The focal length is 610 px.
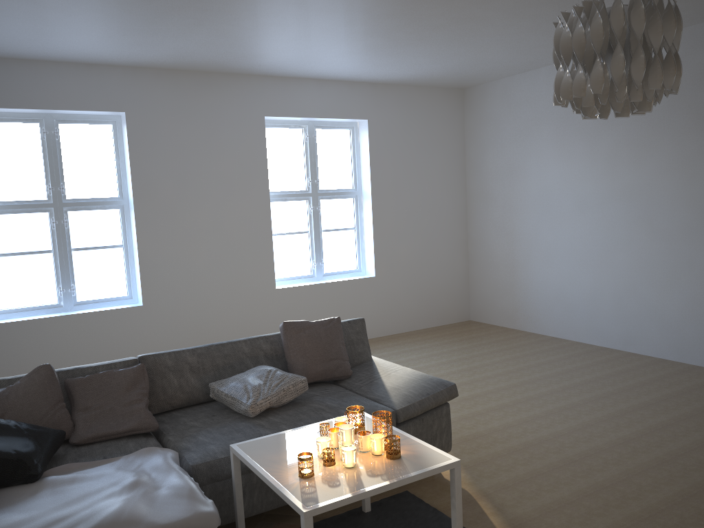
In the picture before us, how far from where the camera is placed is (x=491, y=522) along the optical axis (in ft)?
9.30

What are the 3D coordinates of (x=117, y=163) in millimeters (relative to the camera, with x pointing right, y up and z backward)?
(-2129, 1001, -5528)

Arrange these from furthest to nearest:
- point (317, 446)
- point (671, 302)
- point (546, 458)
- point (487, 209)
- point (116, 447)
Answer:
point (487, 209), point (671, 302), point (546, 458), point (116, 447), point (317, 446)

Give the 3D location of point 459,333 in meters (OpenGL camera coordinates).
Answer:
(1.21, -0.67, -6.87)

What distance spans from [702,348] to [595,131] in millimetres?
2169

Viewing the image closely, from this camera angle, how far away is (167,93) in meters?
5.49

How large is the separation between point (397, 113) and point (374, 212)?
1137 millimetres

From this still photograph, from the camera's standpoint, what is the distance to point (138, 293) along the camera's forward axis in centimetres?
562

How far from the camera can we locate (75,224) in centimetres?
541

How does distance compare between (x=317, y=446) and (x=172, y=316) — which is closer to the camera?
(x=317, y=446)

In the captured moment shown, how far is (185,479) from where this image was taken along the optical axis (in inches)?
95.1

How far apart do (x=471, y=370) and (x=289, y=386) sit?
2.52m

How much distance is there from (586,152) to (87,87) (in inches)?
180

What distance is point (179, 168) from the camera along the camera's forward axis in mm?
5596

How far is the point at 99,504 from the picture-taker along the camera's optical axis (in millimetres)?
2246

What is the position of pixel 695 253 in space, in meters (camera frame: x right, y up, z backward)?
(2.86, 0.17, -5.07)

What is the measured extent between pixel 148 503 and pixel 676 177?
15.8 ft

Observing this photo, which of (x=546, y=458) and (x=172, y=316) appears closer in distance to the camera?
(x=546, y=458)

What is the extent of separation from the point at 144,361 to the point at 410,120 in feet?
14.9

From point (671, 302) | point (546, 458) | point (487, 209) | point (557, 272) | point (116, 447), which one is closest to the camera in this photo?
point (116, 447)

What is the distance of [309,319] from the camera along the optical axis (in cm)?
640

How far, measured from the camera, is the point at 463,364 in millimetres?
5575
